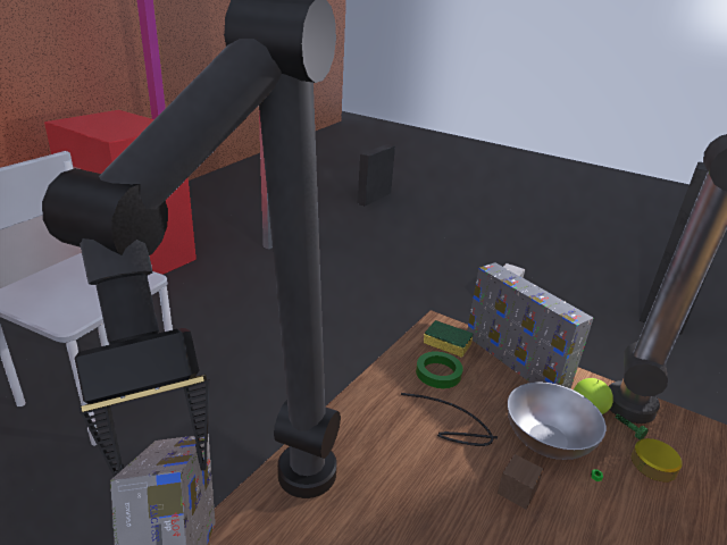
Q1. Depth order question: does the block located at x=519, y=481 come after the box located at x=527, y=327 going away from the camera? Reply YES or NO.
A1. NO

Q2. How far does the camera sit from the can located at x=657, y=460 in centimeters?
A2. approx. 103.8 cm

Q3. What depth does the camera see pixel x=335, y=451 at in centimeters?
A3. approx. 105.4 cm

Q4. Please determine whether pixel x=155, y=514 is closer to the camera than pixel x=242, y=320. Reply YES or NO.
A4. YES

Q5. So how far away from us is pixel x=592, y=340 in this picture in centimeters?
A5. approx. 255.9 cm

